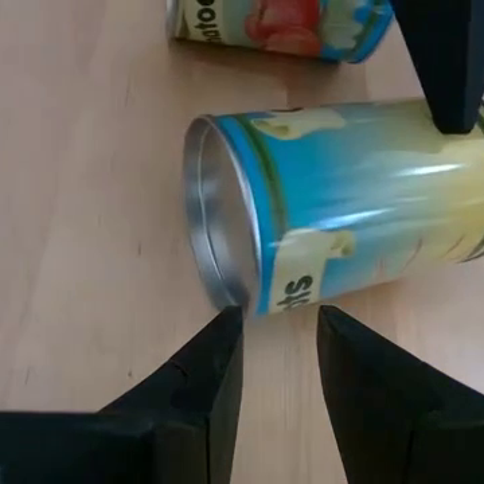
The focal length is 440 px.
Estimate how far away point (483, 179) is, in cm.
13.6
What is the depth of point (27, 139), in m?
0.18
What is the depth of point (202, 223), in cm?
16.5
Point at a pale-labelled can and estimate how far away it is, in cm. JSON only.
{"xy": [343, 199], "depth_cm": 12.1}
